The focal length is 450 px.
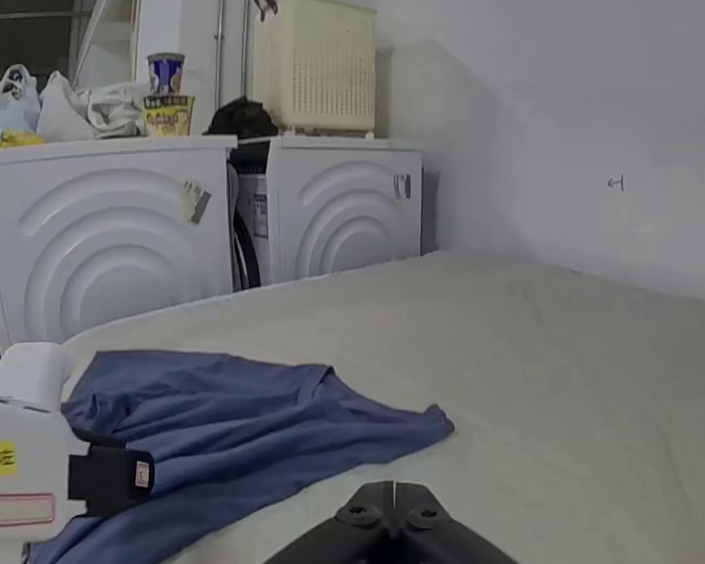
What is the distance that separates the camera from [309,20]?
1291mm

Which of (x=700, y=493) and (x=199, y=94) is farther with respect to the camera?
(x=199, y=94)

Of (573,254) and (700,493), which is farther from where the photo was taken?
(573,254)

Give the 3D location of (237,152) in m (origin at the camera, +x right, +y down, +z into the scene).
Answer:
(-0.296, -0.329, 1.107)

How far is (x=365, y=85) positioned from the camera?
1489 mm

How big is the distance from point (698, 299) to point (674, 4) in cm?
74.9

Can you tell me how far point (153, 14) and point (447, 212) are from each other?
1793mm

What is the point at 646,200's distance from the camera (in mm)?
974

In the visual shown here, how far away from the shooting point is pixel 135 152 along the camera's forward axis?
33.67 inches

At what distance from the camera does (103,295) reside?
866 mm

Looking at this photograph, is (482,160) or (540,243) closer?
(540,243)

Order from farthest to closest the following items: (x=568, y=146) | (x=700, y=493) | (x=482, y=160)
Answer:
(x=482, y=160), (x=568, y=146), (x=700, y=493)

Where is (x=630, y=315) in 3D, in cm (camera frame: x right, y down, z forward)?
(50.8, 6.2, 72.8)

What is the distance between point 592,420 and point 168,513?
0.415 m

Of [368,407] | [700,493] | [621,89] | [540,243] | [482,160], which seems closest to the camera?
[700,493]

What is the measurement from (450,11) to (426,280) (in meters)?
0.998

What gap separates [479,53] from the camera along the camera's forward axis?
1.300 metres

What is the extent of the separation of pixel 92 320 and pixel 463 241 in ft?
3.724

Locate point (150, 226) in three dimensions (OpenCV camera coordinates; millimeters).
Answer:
(-431, -118, 907)

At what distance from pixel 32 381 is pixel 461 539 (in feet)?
0.741

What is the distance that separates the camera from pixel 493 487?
34.2cm

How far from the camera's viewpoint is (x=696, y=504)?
0.893 ft

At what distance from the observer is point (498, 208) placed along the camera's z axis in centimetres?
135.1
